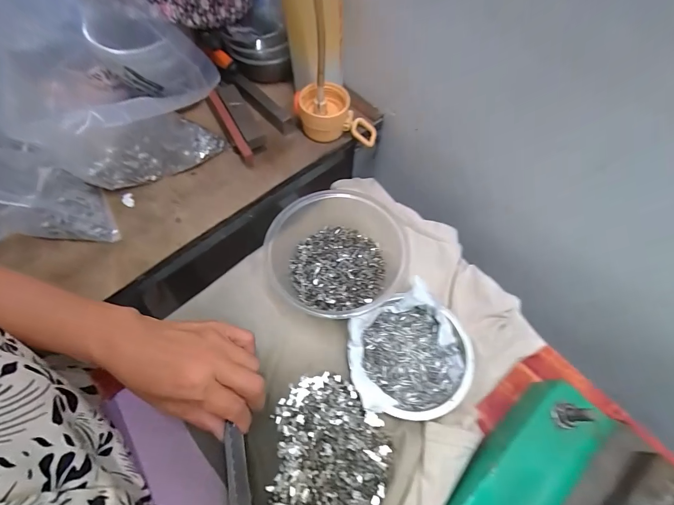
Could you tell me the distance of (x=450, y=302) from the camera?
38.7 centimetres

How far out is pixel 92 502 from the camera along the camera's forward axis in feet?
0.709

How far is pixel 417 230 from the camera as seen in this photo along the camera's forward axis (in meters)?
0.419

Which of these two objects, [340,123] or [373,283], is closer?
[373,283]

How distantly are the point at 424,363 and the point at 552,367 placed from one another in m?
0.145

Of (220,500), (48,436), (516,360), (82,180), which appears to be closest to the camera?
(48,436)

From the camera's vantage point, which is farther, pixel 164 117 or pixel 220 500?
pixel 164 117

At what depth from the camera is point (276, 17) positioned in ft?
1.555

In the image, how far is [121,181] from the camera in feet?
1.302

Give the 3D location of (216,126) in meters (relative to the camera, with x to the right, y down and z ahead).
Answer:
(-0.172, -0.180, 0.466)

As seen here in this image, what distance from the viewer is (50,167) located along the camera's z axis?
0.395 meters

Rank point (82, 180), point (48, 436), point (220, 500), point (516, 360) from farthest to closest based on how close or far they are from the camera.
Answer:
1. point (82, 180)
2. point (516, 360)
3. point (220, 500)
4. point (48, 436)

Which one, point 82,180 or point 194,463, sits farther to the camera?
point 82,180

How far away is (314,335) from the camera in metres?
0.358

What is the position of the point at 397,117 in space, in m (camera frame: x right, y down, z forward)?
(0.083, -0.187, 0.450)

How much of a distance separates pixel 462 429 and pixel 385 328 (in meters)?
0.117

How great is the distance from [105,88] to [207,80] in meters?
0.126

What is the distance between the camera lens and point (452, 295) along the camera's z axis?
39.0cm

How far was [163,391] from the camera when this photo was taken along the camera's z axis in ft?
0.782

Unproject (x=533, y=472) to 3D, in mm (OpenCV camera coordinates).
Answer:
(158, 178, 263)

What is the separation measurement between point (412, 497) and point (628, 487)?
16.0cm

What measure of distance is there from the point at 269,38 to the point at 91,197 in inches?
11.91

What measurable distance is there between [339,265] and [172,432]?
0.774ft
